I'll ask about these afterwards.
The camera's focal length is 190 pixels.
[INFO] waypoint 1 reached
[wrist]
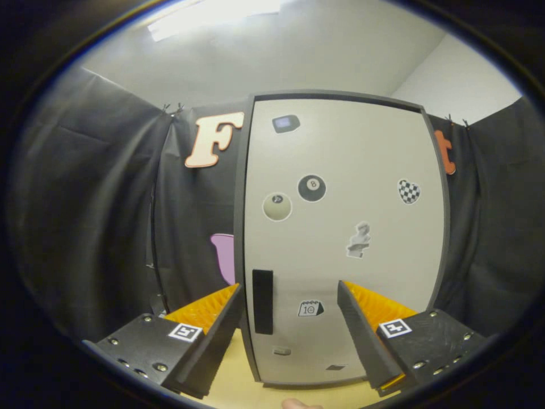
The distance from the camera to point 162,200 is 75.1 cm.
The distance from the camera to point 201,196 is 72.9 cm.
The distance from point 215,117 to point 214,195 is 44.0 cm.
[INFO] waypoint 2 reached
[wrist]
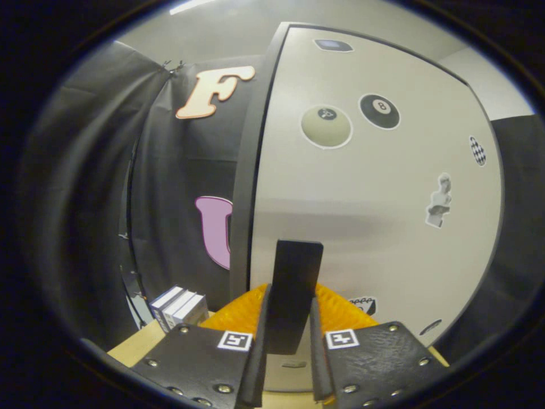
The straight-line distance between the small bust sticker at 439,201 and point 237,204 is 19.6 cm.
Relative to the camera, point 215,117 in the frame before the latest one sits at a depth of 77.4 cm.
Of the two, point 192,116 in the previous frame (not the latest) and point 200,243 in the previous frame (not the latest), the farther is point 192,116 in the previous frame (not the latest).
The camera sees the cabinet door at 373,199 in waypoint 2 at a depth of 13.7 cm.
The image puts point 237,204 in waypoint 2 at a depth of 15.3 cm.
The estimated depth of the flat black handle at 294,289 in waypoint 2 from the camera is 11.0 cm.
